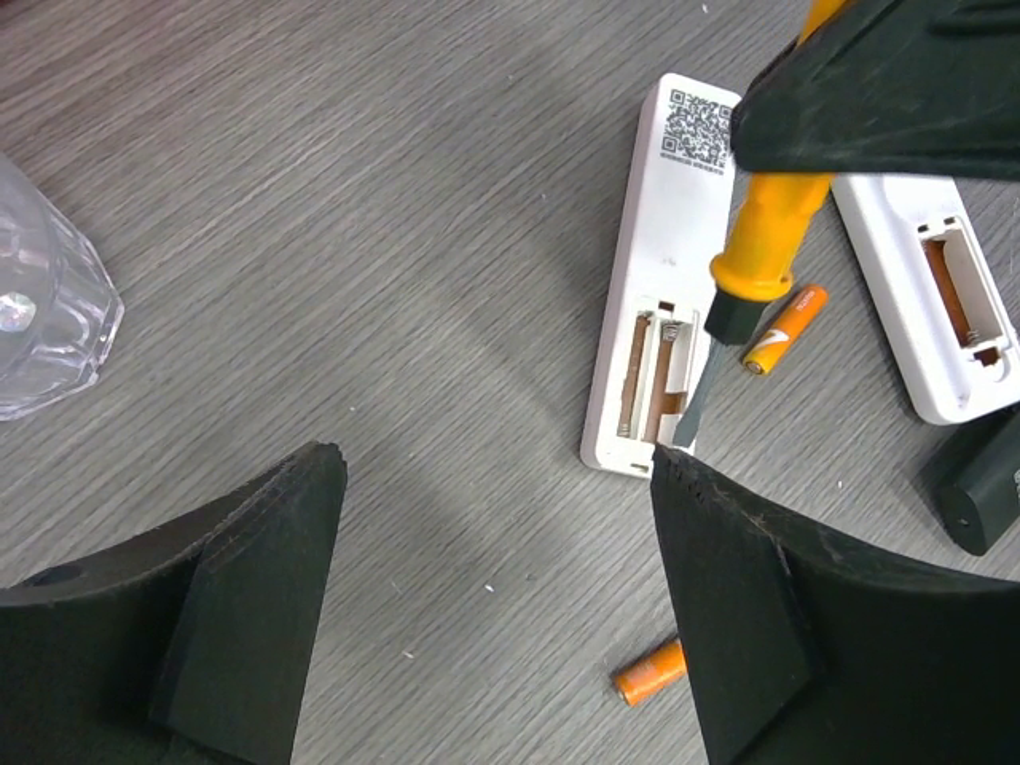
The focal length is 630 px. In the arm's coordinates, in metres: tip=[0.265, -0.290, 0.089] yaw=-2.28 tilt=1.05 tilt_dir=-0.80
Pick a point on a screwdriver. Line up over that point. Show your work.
Screwdriver: at (762, 249)
Spot straight below the gripper: (466, 472)
Gap right in the picture ≈ 0.052 m
Gap up in the picture ≈ 0.045 m
Picture right, in the arm's axes = (cos(yaw), sin(yaw)) = (cos(-2.28), sin(-2.28)) = (-0.651, -0.759)
Picture up, in the arm's axes = (-sin(yaw), cos(yaw)) = (0.759, -0.651)
Move = gap right * picture right + gap up * picture up = 0.052 * (-0.651, -0.759) + 0.045 * (0.759, -0.651) = (0.000, -0.069) m
Goal = tip + move = (0.265, -0.290) + (0.000, -0.069) = (0.265, -0.359) m
Distance to move = sqrt(0.000^2 + (-0.069)^2) = 0.069 m
Lined up before the move (within 0.02 m)? 0.069 >= 0.02, so no
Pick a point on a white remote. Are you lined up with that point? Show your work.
White remote: at (654, 239)
Spot straight below the gripper: (466, 472)
Gap right in the picture ≈ 0.062 m
Gap up in the picture ≈ 0.081 m
Picture right, in the arm's axes = (cos(yaw), sin(yaw)) = (cos(-2.28), sin(-2.28)) = (-0.651, -0.759)
Picture up, in the arm's axes = (-sin(yaw), cos(yaw)) = (0.759, -0.651)
Move = gap right * picture right + gap up * picture up = 0.062 * (-0.651, -0.759) + 0.081 * (0.759, -0.651) = (0.021, -0.100) m
Goal = tip + move = (0.265, -0.290) + (0.021, -0.100) = (0.286, -0.390) m
Distance to move = sqrt(0.021^2 + (-0.100)^2) = 0.102 m
Lined up (within 0.02 m)? 0.102 >= 0.02, so no
